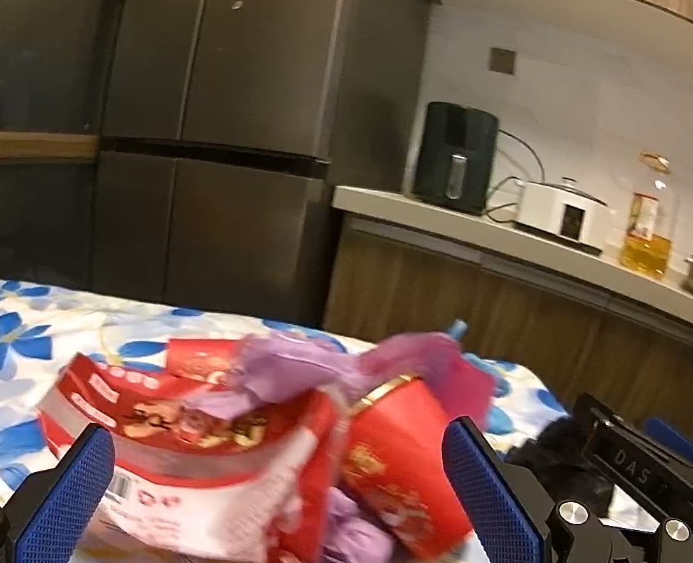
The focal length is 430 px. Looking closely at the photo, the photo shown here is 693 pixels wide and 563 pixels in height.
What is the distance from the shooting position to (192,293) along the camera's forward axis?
96.6cm

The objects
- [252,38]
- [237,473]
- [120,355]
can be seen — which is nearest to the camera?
[237,473]

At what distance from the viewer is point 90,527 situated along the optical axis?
0.502 feet

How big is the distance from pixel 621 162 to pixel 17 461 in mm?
1534

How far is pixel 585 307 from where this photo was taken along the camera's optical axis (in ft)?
2.539

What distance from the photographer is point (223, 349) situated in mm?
268

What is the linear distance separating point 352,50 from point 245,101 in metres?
0.255

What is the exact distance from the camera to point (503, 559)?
0.073 metres

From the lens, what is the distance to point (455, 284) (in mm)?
872

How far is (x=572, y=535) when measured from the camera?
0.063 m

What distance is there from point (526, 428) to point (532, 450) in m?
0.127

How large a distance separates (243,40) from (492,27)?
0.901 metres

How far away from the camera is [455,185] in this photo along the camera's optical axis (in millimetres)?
1087

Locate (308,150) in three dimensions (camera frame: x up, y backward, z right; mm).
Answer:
(254, -803, -68)

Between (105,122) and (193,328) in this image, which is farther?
(105,122)

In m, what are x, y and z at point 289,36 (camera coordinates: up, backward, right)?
(0.507, -0.771, -0.097)

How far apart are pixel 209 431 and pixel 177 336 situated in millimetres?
213

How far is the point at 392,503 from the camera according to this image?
0.176 meters

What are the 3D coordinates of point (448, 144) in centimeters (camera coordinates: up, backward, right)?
(37.2, -110.5, 28.6)

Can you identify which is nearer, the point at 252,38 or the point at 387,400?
the point at 387,400

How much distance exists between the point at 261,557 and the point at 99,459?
81 mm

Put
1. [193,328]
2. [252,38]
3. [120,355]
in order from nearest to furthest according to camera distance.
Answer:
[120,355] → [193,328] → [252,38]

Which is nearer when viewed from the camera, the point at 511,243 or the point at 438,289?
the point at 511,243
